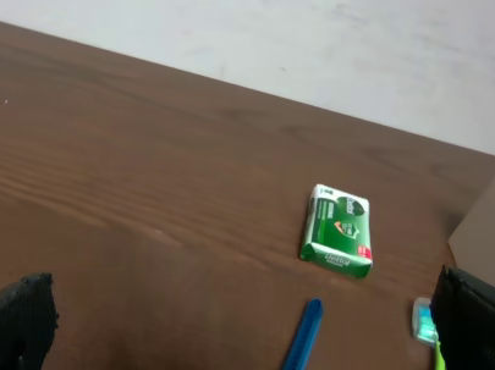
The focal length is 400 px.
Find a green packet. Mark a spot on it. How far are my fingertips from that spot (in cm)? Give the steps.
Where the fingertips would meet: at (232, 291), depth ≈ 9.5 cm
Green packet: at (335, 243), depth ≈ 33.1 cm
Ahead = object depth − fingertip depth = 33.1 − 9.5 = 23.6 cm
Right of the fingertips ≈ 8.3 cm
Down from the fingertips ≈ 4.3 cm
Distance = √(ahead² + right² + down²) = √(23.6² + 8.3² + 4.3²) = 25.4 cm
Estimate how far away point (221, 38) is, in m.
0.586
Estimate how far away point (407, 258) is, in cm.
37.6
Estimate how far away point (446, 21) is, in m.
0.536
